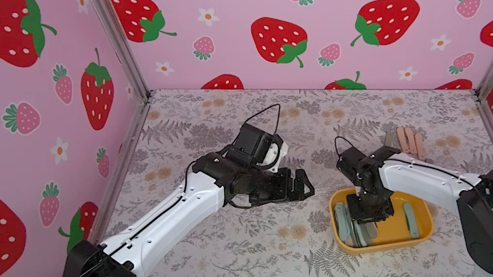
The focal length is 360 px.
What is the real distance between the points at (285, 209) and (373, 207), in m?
0.27
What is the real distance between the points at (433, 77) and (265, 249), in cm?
81.0
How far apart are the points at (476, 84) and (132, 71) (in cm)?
118.2
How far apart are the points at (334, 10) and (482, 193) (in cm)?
68.3
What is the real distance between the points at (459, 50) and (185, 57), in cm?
89.1
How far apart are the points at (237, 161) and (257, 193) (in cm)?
8.8
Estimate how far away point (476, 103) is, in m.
1.23
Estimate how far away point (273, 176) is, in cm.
71.9
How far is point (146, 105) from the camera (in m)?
1.23
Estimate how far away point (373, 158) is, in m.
0.70
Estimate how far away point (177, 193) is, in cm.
52.7
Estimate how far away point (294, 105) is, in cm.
120.2
